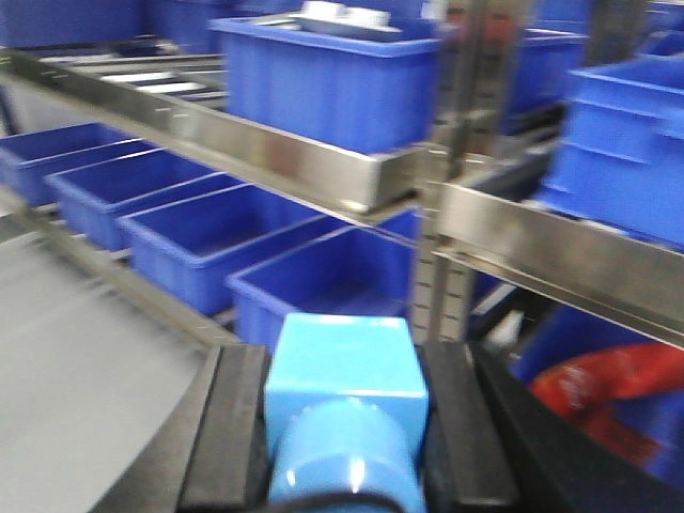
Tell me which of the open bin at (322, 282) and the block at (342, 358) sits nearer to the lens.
block
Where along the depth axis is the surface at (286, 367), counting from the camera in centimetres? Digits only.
10
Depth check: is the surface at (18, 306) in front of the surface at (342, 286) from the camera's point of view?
No.
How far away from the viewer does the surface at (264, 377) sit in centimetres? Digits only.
10
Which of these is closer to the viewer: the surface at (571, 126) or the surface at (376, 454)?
surface at (376, 454)
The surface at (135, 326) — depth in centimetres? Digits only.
174
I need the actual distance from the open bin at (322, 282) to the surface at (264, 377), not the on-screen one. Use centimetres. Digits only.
131
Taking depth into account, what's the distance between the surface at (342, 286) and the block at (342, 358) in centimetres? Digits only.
137
